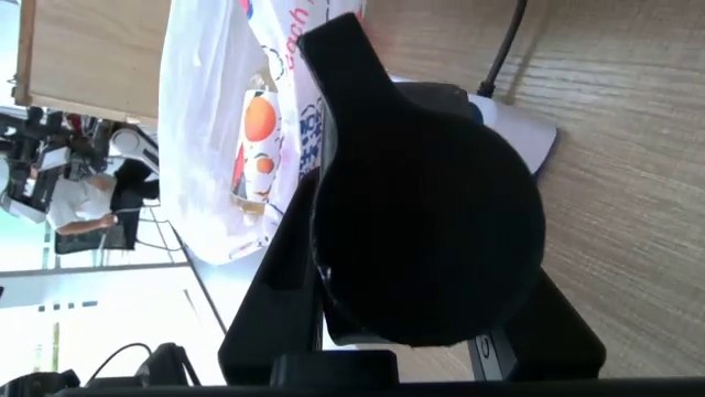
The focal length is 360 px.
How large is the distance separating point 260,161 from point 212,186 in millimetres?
100

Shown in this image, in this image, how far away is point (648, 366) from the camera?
0.159m

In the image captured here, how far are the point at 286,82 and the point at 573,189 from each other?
22.2 cm

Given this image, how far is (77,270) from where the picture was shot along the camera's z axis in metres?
2.524

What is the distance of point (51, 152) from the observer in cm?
133.4

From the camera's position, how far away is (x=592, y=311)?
17.8 cm

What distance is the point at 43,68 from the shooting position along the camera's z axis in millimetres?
580

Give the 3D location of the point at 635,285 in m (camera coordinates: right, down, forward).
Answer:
(0.132, 0.041, 0.166)

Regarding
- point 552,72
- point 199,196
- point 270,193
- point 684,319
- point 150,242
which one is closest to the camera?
point 684,319

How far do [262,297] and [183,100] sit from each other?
382 millimetres

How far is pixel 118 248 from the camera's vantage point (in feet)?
9.088

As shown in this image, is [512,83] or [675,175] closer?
[675,175]

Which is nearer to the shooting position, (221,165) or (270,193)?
(270,193)

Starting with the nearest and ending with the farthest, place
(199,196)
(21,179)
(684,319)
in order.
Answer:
1. (684,319)
2. (199,196)
3. (21,179)

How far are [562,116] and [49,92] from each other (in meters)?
0.749

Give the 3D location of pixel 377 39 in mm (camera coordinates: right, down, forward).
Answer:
(24, -146, 334)

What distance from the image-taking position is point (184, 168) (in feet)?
1.349

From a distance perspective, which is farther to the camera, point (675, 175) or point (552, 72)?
point (552, 72)

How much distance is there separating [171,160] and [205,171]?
3.8 centimetres

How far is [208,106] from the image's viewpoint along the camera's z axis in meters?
0.412

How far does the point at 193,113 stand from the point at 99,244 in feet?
9.531

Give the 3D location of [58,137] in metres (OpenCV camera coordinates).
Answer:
(-1.120, -0.229, 1.371)

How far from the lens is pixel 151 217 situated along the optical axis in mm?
3274
